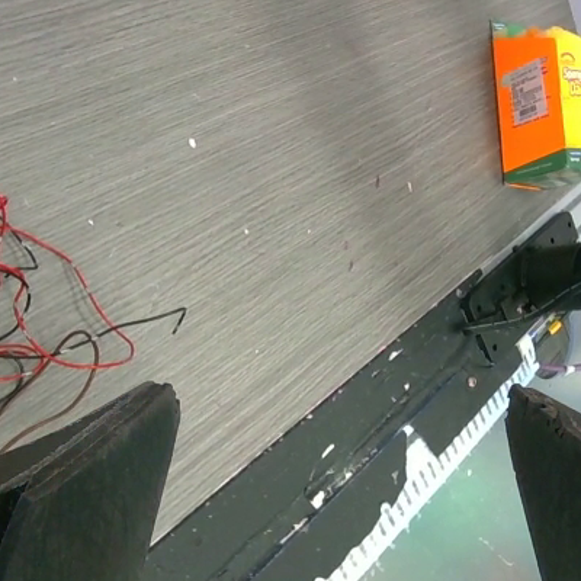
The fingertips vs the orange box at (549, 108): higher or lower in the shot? lower
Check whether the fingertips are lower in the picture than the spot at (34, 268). yes
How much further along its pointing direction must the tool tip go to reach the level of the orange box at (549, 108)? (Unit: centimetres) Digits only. 38.4
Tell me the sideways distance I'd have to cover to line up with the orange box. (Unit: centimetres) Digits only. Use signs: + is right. 18.0
